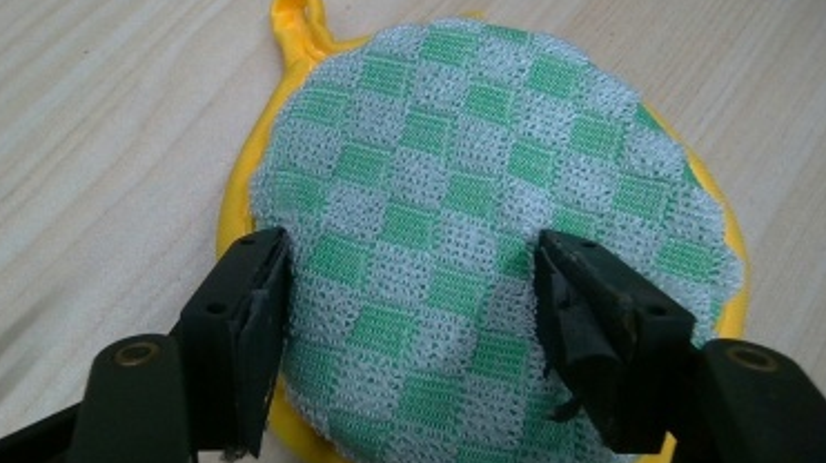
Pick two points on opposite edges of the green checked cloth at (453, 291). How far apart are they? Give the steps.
Real span ≈ 10.1 cm
Endpoints: (349, 456), (595, 67)
Span in pixels = √((595 - 349)² + (456 - 67)²) = 460 px
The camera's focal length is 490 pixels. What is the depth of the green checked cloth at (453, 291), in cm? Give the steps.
Distance = focal length · real span / span in pixels = 490 · 10.1 / 460 = 10.8 cm
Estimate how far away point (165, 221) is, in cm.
12.7
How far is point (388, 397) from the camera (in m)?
0.09
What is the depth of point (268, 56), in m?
0.14
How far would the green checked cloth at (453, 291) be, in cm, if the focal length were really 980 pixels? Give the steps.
Distance = focal length · real span / span in pixels = 980 · 10.1 / 460 = 21.5 cm
